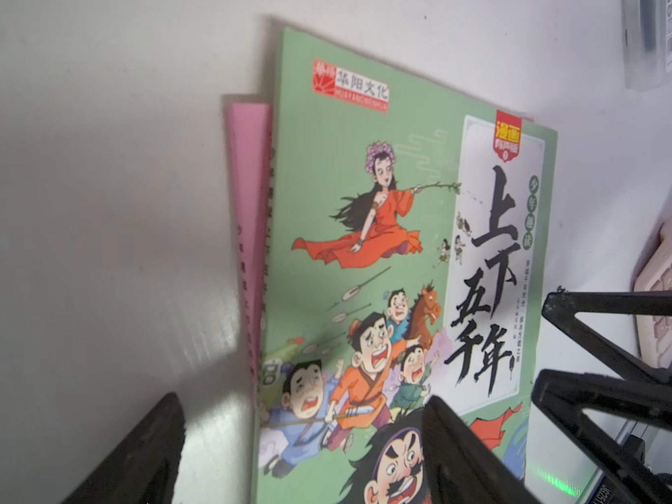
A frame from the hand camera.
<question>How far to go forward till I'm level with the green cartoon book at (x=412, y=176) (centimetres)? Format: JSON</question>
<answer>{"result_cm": 6.1}</answer>
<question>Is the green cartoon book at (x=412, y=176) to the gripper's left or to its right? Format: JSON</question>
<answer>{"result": "right"}</answer>
